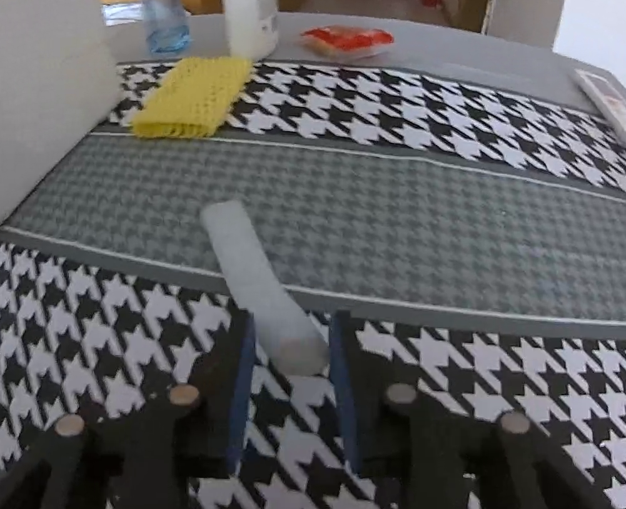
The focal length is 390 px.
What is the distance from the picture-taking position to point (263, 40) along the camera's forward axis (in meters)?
0.31

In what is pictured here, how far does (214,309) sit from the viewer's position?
16.6cm

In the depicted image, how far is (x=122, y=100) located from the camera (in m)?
0.29

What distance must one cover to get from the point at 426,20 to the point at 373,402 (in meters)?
3.26

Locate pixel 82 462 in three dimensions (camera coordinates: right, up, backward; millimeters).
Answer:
(-44, -42, -57)

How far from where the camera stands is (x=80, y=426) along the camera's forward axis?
6.4 cm

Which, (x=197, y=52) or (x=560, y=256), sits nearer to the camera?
(x=560, y=256)

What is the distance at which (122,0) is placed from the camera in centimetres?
116.4

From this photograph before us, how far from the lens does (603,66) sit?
93.3cm

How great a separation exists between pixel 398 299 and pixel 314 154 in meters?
0.11

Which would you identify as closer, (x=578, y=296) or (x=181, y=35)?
(x=578, y=296)

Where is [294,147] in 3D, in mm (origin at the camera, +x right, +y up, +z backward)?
(-12, 68, -237)

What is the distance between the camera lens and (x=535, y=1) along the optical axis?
103.5 cm

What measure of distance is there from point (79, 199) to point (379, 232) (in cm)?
18.4

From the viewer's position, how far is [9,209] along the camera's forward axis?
195 millimetres

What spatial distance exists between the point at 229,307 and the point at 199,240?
4.4 centimetres

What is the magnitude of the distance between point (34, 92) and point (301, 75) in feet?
0.70

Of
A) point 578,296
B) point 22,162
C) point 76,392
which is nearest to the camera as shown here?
point 76,392

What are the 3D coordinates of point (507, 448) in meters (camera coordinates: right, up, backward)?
(0.040, -0.040, -0.063)

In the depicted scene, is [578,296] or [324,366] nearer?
[324,366]

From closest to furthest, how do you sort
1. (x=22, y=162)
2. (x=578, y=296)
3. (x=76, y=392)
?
(x=76, y=392)
(x=578, y=296)
(x=22, y=162)

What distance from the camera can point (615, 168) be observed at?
0.24m

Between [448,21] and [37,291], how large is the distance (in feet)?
10.57
